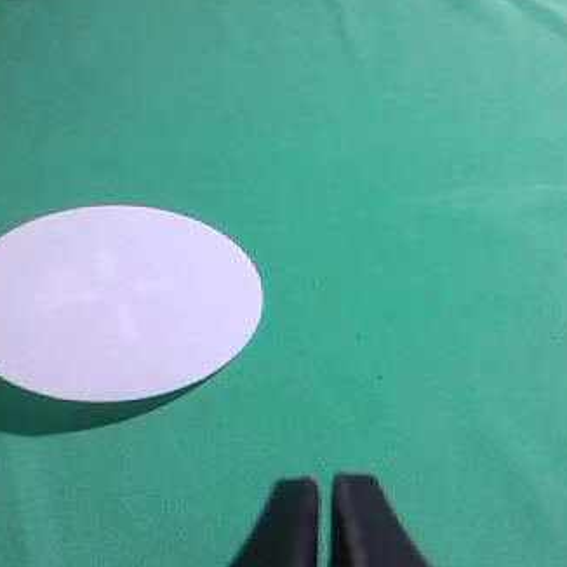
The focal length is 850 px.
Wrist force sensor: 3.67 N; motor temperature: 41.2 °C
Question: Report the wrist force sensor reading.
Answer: 3.67 N

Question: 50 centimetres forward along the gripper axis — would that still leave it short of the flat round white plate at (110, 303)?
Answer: no

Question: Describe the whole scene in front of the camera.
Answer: A green, cloth-like surface with faint creases fills the view. On the left is a flat, pale round disc, partly cut off by the edge of the photo and casting a shadow beneath it. Two dark gripper fingertips poke in at the bottom.

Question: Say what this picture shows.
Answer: A flat, round white object sits on a green surface, with two dark gripper fingers at the bottom edge of the view.

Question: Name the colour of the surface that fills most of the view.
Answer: Green

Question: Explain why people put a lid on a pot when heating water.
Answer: A lid traps heat and steam, so the water boils faster.

